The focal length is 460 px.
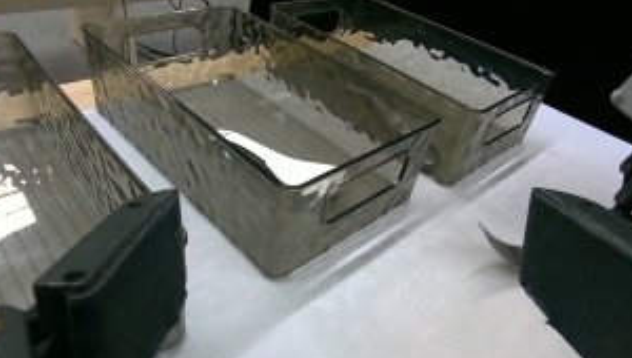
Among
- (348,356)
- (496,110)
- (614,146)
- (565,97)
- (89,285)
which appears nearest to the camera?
(89,285)

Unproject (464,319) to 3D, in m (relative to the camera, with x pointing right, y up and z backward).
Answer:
(0.093, -0.088, -0.285)

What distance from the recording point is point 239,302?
27.1 centimetres

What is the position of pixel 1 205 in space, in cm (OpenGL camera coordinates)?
(-20.8, -1.7, -30.0)

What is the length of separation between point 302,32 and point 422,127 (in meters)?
0.214

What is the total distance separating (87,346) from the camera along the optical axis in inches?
2.55

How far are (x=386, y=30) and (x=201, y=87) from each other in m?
0.244

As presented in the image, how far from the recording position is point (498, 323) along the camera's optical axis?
0.286m

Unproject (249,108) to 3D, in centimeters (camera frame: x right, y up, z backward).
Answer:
(-6.5, 7.0, -45.2)

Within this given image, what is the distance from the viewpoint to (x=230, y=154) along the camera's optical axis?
0.874ft

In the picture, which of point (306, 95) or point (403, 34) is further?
point (403, 34)

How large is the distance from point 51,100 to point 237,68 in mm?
216

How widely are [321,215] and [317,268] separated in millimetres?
43

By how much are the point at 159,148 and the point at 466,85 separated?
0.342 m

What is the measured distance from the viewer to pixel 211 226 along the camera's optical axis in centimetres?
31.7

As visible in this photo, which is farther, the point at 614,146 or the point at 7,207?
the point at 614,146

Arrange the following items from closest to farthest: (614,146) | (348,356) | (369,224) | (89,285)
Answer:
1. (89,285)
2. (348,356)
3. (369,224)
4. (614,146)

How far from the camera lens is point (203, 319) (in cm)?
25.8

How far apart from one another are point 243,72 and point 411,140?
244 millimetres

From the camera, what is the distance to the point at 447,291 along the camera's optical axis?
30.2cm

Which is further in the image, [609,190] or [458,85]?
[458,85]

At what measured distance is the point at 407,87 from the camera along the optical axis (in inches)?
15.28

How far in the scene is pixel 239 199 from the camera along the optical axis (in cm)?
27.8
